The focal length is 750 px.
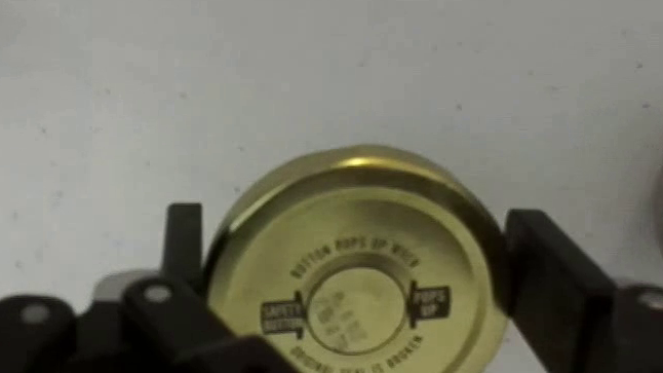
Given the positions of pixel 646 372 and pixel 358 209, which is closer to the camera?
pixel 646 372

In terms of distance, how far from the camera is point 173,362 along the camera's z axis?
9.9cm

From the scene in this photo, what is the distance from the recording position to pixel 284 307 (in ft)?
0.545

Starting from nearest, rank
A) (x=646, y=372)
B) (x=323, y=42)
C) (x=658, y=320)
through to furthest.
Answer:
(x=646, y=372)
(x=658, y=320)
(x=323, y=42)

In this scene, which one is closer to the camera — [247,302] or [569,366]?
[569,366]

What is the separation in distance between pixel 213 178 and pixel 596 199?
9.8 centimetres

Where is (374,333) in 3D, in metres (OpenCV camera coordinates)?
(0.009, 0.032, 0.171)

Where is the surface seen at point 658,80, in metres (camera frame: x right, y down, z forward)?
(0.078, -0.026, 0.195)

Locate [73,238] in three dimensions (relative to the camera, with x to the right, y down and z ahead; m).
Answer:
(-0.072, 0.015, 0.203)

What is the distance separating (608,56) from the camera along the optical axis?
0.634 feet

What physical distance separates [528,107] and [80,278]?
0.420 ft

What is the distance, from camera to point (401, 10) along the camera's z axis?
0.189m

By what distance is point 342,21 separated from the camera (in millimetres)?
189

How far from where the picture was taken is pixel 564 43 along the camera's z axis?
0.192 metres

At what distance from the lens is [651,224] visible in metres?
0.205

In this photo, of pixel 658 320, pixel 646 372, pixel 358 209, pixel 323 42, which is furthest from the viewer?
pixel 323 42

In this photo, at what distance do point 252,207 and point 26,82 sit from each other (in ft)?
0.257

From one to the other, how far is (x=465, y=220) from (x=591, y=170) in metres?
0.053

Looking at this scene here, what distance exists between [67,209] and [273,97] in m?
0.065

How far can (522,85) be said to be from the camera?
0.195 m

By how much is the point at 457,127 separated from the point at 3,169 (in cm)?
12.2

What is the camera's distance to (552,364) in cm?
14.9

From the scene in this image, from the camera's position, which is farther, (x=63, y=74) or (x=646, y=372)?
(x=63, y=74)
